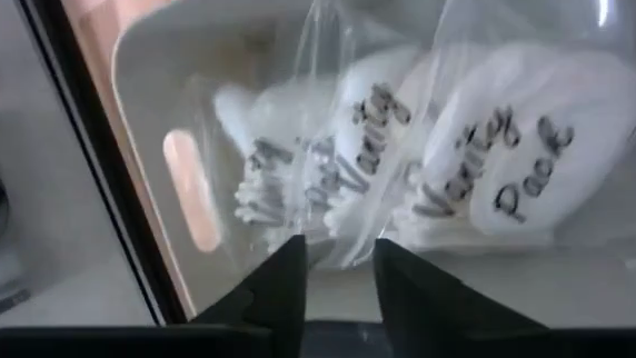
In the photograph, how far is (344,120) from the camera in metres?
0.159

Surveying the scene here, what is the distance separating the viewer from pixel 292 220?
176 mm

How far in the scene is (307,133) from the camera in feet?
0.540

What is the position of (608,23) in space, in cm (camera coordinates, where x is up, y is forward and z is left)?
(6.0, 14.2, -11.2)

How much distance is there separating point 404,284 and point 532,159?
98 mm

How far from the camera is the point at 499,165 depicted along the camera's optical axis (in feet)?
0.485

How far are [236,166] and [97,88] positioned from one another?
0.169m

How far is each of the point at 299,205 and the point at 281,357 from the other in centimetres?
11.0

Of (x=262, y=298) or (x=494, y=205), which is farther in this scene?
(x=494, y=205)

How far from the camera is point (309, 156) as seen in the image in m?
0.167

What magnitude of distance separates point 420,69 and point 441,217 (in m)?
0.064

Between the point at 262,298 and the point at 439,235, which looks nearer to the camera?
the point at 262,298

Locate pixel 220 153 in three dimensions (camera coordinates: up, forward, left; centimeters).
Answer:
(1.3, 18.4, 5.0)

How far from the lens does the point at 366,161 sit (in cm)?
16.0

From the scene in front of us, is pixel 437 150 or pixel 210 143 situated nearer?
pixel 437 150

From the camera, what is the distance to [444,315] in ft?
0.205

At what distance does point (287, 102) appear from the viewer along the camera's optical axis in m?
0.162
